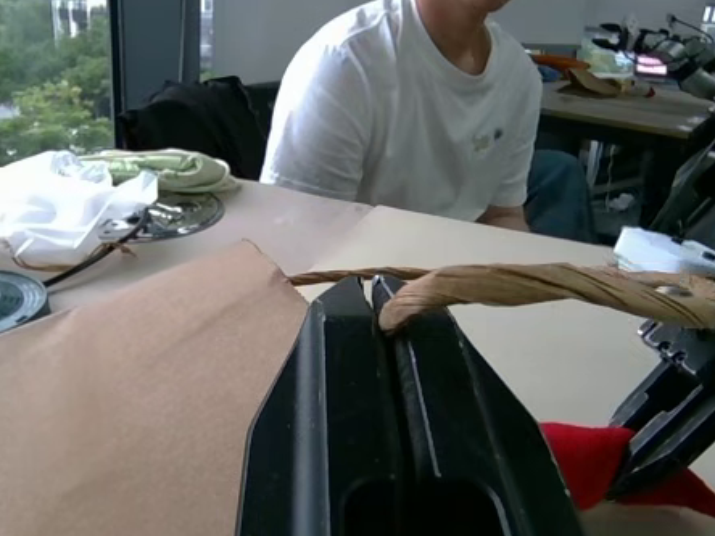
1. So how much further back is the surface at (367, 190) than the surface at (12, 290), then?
47.3 cm
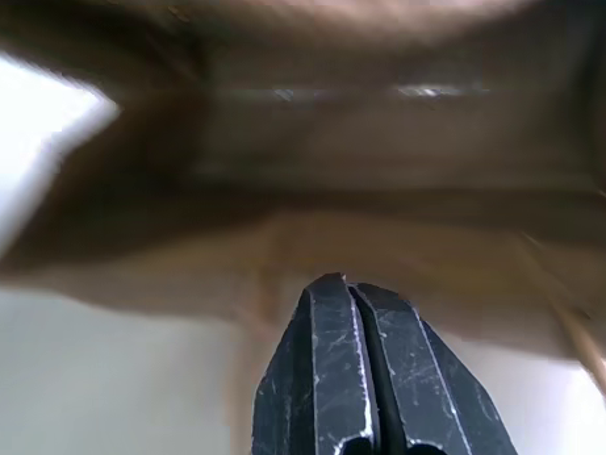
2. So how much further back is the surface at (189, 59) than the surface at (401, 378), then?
8.0 cm
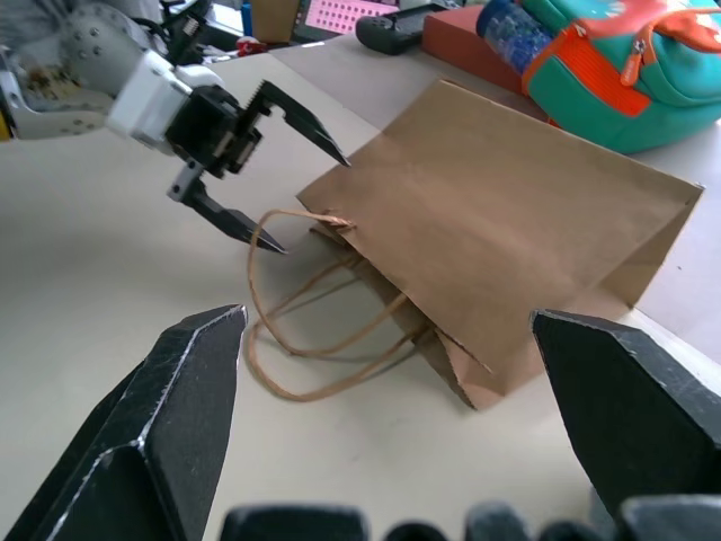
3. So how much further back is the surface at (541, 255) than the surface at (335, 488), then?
3.6 cm
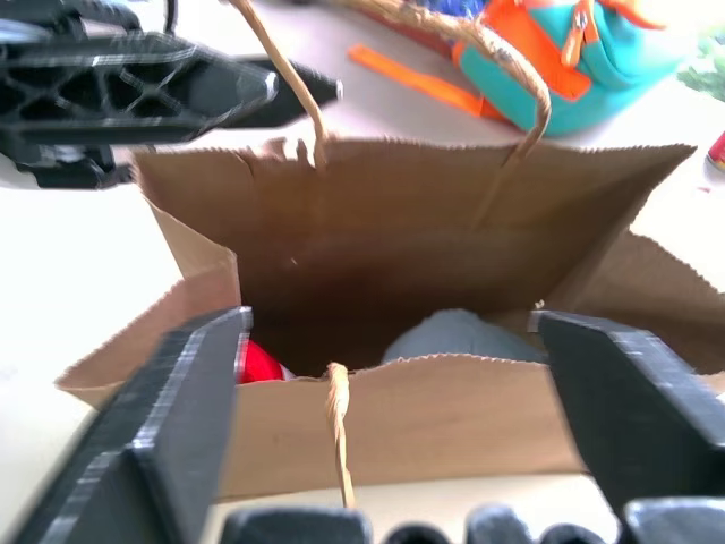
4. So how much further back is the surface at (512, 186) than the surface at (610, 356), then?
12.5 cm
